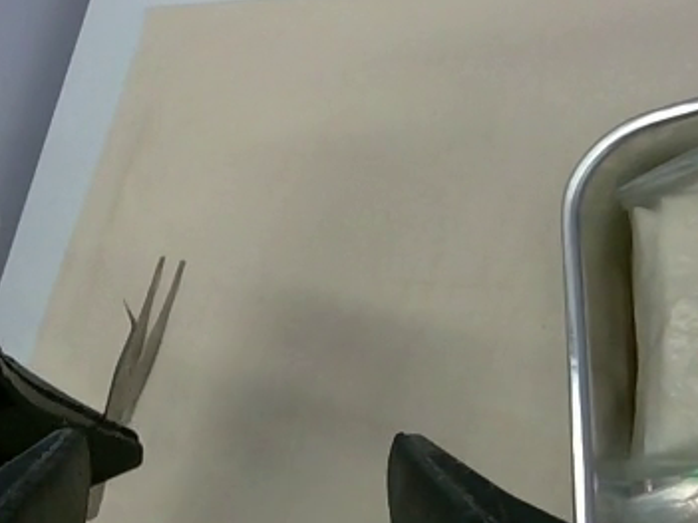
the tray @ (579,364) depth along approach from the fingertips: 0.07m.
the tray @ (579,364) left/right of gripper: Right.
